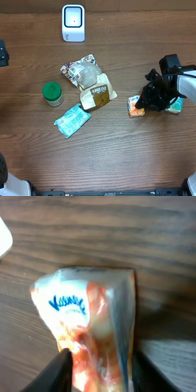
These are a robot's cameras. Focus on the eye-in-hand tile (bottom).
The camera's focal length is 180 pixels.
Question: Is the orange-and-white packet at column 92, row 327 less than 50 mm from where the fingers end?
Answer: yes

